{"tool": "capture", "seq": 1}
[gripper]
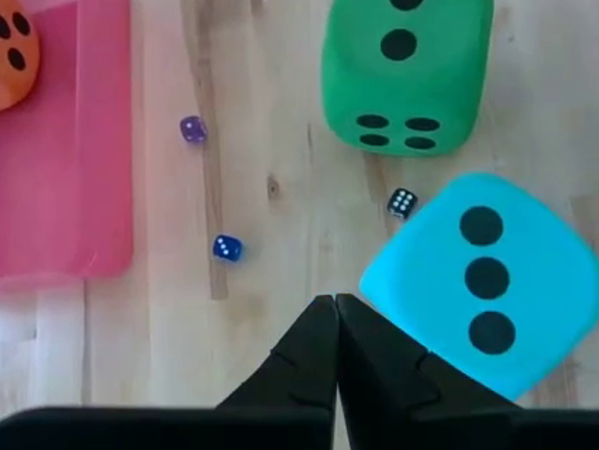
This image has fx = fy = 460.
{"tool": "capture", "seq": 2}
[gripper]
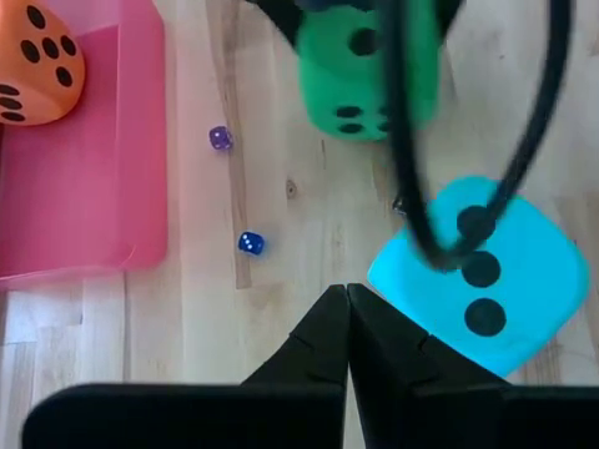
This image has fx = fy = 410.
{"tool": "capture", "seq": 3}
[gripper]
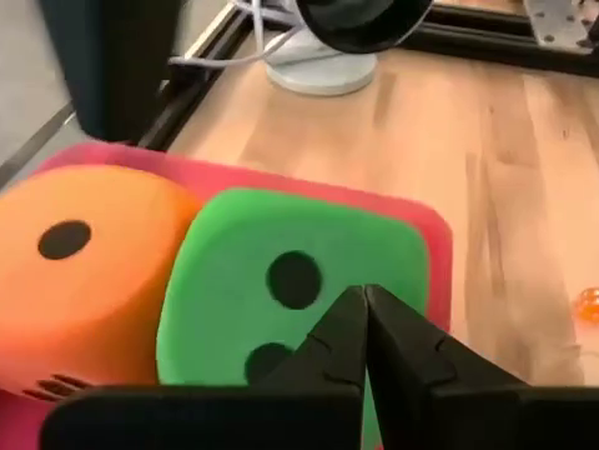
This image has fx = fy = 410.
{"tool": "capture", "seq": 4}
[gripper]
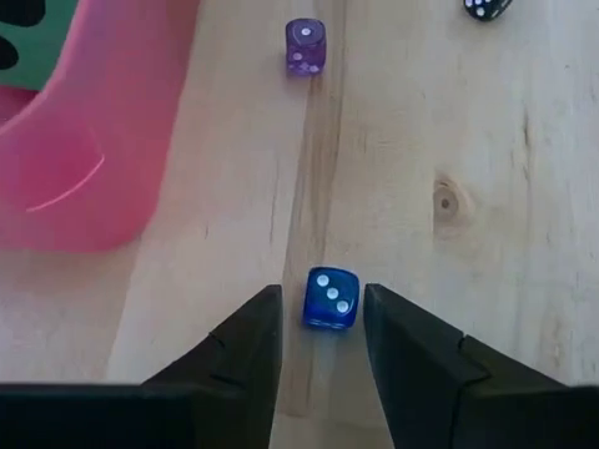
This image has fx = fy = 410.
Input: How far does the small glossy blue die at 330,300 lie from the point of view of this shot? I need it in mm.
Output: 106
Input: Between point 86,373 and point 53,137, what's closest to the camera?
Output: point 53,137
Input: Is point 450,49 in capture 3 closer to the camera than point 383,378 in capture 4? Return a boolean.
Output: False
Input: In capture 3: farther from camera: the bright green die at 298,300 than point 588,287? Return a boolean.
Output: False
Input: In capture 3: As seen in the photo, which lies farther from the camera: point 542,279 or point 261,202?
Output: point 542,279
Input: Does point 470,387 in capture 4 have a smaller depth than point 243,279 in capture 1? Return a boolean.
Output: True
